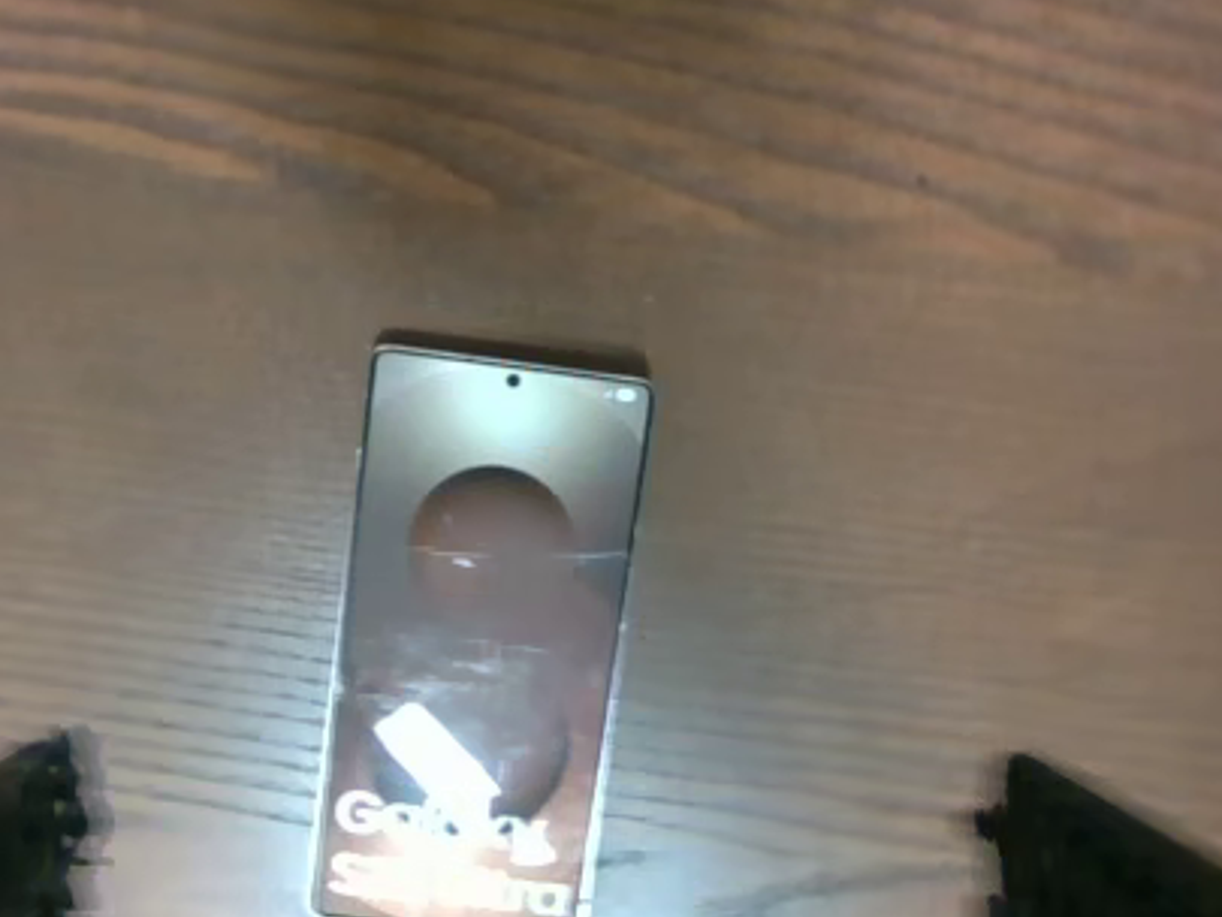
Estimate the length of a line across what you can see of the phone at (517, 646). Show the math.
True size ≈ 7.6 cm
Opposite edges: (342, 625), (618, 659)
Size in the image = √((618 - 342)² + (659 - 625)²) = 278 px
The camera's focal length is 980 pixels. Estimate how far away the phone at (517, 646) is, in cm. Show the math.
Depth = focal length × true size / size in the image = 980 × 7.6 / 278 = 26.8 cm
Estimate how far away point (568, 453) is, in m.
0.266
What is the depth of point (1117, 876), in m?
0.072
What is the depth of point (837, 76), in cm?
27.0
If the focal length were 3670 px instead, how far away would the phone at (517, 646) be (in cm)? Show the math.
Depth = focal length × true size / size in the image = 3670 × 7.6 / 278 = 100.3 cm
